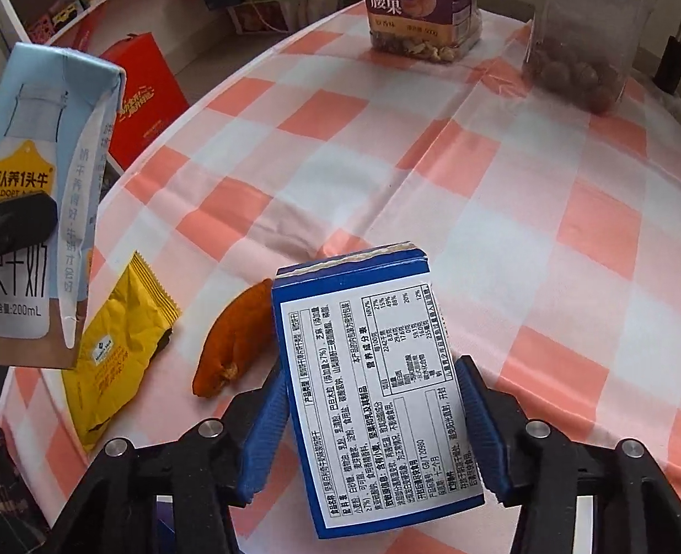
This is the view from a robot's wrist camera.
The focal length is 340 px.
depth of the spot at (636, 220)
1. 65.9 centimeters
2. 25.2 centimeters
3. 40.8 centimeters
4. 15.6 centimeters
4
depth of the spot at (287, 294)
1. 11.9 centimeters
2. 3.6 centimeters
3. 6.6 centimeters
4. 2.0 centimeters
1
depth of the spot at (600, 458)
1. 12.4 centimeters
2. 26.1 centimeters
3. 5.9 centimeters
3
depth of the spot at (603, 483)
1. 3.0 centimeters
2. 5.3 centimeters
2
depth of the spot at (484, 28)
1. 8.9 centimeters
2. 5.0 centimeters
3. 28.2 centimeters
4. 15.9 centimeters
3
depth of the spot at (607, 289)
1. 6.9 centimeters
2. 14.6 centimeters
2
